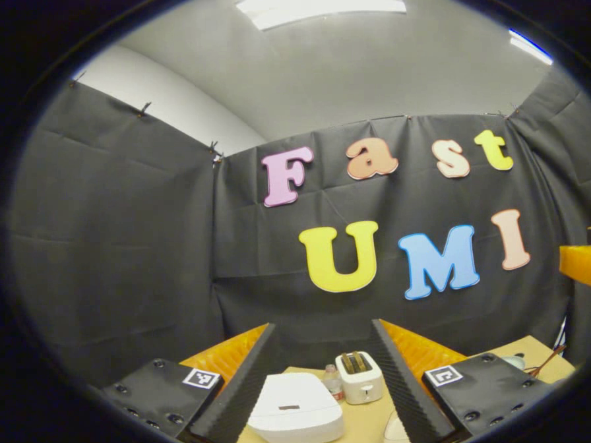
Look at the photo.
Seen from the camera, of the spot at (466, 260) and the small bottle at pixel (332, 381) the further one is the spot at (466, 260).
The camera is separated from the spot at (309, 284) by 94.9cm.
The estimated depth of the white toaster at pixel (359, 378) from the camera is 49.5cm.
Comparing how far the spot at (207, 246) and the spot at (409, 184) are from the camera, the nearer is the spot at (409, 184).
